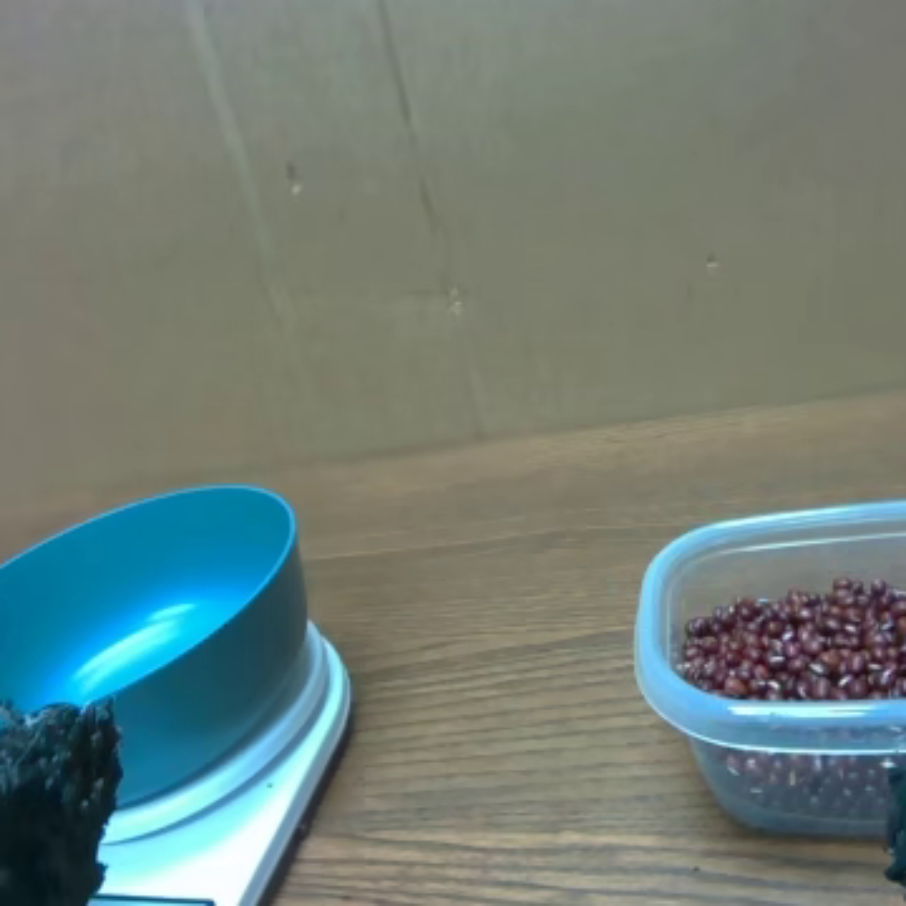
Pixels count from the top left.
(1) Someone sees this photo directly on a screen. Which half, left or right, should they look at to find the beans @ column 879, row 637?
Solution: right
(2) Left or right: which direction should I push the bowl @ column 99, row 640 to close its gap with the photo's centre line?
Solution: right
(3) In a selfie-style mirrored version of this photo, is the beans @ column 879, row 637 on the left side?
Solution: yes
